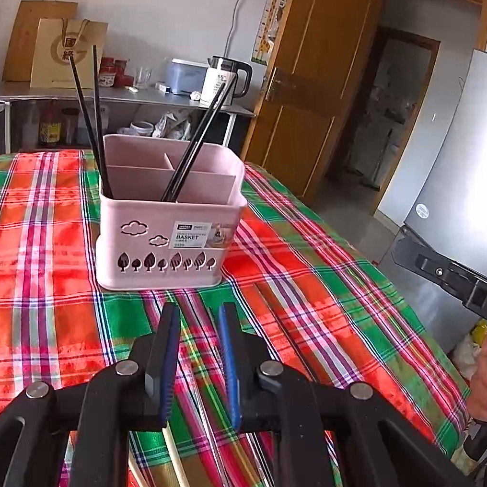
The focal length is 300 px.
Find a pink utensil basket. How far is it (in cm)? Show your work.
Location: (151, 244)
Endpoints: (100, 211), (239, 221)
Size in pixels = √((239 - 100)² + (221 - 211)²) = 139 px
Actual size ≈ 13.8 cm
Distance = focal length · actual size / size in pixels = 300 · 13.8 / 139 = 29.8 cm
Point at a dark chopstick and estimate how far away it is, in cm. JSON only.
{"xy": [180, 164], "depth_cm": 29.3}
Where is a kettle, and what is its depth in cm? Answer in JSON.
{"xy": [223, 69], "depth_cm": 115.8}
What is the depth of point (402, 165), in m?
2.353
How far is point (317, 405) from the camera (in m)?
0.062
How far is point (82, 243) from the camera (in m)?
0.348
